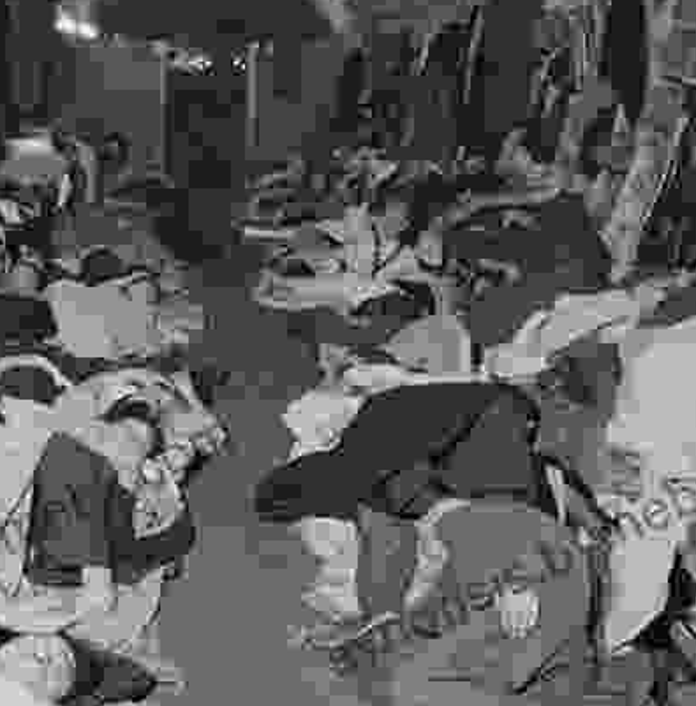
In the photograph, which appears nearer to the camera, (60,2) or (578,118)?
(578,118)

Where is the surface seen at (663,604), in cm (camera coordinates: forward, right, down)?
(454, 105, 84)

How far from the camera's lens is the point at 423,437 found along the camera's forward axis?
213 inches

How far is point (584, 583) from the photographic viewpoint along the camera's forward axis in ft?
14.9

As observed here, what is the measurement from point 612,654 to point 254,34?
15.1 meters

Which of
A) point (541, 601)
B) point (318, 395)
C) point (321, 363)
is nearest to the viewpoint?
point (541, 601)

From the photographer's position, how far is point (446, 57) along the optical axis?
12496mm

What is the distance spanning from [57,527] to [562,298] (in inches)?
126

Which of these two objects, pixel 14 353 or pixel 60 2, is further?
pixel 60 2

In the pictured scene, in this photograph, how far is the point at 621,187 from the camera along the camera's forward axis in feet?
30.9

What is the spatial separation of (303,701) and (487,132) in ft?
23.0

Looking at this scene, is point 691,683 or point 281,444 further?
point 281,444

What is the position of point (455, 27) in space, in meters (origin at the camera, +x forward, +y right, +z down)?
(12.73, 1.01, -3.07)

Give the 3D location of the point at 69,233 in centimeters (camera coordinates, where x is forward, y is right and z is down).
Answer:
(1047, -219, -94)

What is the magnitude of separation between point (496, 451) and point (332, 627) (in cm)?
92

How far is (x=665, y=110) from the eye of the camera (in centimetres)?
892

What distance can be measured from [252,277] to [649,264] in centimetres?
406

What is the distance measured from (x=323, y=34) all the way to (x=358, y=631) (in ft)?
48.8

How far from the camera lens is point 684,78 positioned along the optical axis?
6678 mm

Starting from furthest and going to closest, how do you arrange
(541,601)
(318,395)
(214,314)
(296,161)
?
(296,161), (214,314), (318,395), (541,601)

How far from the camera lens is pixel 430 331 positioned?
7.51 meters

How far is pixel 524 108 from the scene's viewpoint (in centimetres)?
1092

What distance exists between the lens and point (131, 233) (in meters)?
10.6
